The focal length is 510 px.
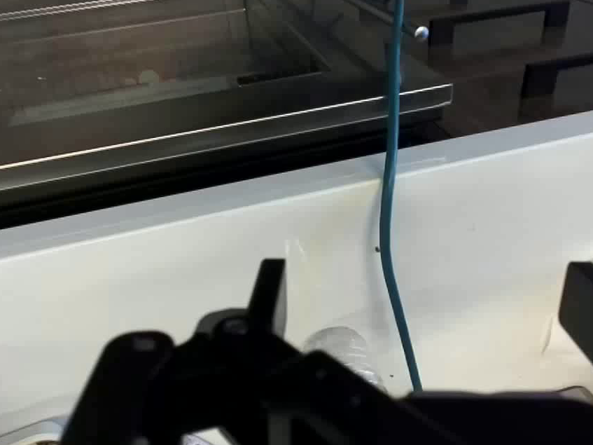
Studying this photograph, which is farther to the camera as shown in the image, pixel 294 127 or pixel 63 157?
pixel 294 127

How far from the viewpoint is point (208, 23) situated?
2.250 feet

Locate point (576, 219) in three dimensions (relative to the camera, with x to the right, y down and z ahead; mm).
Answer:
(256, -3, 457)

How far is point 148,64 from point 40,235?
0.255 metres

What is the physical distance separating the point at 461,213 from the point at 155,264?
244 mm

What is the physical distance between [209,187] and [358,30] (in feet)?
0.907

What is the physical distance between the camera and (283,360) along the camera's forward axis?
100 mm

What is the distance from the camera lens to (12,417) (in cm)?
40.8

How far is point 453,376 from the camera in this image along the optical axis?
21.11 inches

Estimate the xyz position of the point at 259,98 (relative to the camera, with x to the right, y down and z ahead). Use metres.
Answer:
(-0.030, -0.103, 0.430)

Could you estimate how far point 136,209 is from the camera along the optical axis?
37.0cm

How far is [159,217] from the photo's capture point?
0.363m

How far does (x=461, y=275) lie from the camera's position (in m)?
0.458

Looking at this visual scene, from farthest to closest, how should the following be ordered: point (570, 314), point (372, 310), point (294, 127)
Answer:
point (372, 310), point (294, 127), point (570, 314)

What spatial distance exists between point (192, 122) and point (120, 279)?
0.129 m

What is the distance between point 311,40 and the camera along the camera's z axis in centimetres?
54.5

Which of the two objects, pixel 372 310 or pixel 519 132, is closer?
pixel 519 132
